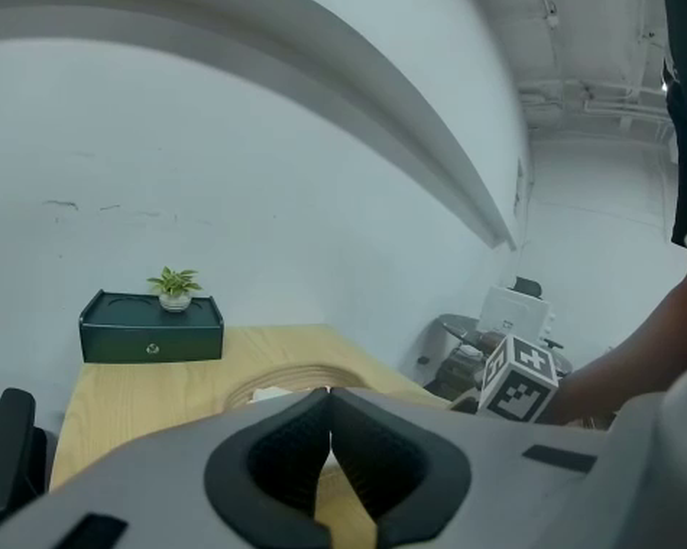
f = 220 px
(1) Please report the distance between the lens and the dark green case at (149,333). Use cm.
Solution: 26.5 centimeters
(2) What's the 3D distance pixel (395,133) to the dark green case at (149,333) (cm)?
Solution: 90.8 centimeters
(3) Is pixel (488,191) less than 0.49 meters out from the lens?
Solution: no
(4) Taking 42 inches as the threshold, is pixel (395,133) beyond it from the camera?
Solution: no
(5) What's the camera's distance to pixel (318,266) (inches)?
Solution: 25.1 inches
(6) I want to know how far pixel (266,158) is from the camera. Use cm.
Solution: 45.9 centimeters
